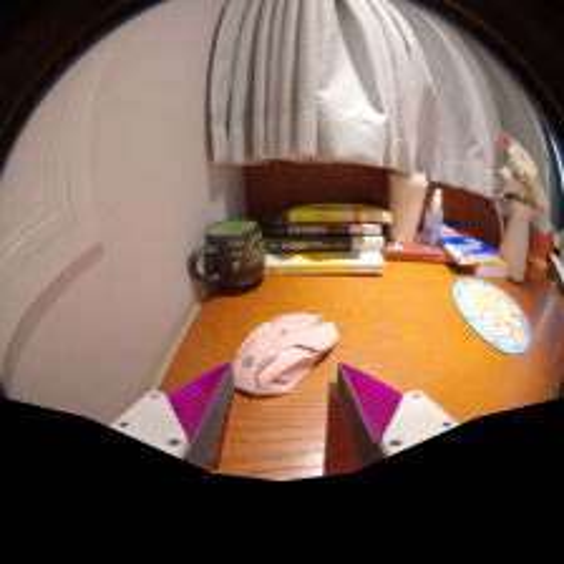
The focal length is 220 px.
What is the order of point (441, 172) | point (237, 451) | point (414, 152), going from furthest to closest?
1. point (441, 172)
2. point (414, 152)
3. point (237, 451)

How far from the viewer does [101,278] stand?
5.23 inches

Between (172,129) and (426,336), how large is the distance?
41.7cm

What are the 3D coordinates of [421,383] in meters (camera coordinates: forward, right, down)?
(0.180, 0.149, 0.110)

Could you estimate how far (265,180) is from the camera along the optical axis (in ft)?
1.646

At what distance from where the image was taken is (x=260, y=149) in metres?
0.321

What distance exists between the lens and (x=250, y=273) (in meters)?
0.320

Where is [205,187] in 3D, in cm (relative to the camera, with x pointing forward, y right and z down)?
(31.5, -12.4, -15.0)

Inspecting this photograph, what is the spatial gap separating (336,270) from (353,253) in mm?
53

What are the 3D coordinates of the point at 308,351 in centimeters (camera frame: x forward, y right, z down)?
(20.3, 2.5, 6.7)

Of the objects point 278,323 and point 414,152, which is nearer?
point 278,323

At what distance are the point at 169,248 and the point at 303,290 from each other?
0.203 m

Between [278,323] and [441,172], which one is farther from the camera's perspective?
[441,172]

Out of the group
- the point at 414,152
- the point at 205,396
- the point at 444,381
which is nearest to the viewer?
the point at 205,396

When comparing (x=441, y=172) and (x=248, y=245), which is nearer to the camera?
(x=248, y=245)

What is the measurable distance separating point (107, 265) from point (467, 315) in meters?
0.457

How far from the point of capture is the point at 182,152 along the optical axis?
0.765ft

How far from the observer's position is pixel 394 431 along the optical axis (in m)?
0.065

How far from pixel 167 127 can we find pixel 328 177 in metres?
0.392

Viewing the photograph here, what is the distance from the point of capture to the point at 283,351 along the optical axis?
0.198 meters

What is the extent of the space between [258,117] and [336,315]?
34.5 centimetres

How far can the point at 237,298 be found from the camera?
332 millimetres

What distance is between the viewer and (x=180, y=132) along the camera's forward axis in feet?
0.700
